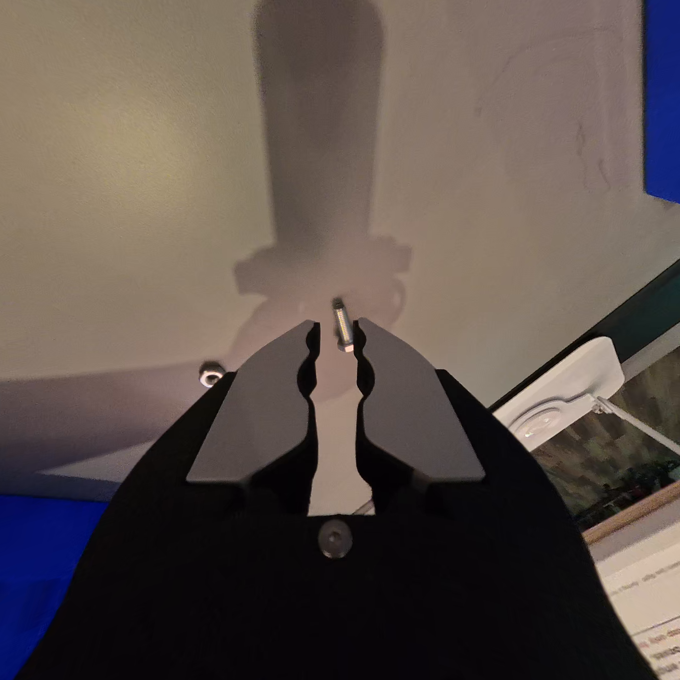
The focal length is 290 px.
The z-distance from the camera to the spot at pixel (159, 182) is 11.9cm.
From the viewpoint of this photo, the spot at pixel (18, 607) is 15.6cm away.
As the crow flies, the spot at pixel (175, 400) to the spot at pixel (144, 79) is 16.2cm.
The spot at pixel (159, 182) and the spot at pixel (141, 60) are 3.8cm apart.
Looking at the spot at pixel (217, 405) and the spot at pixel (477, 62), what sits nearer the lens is the spot at pixel (217, 405).
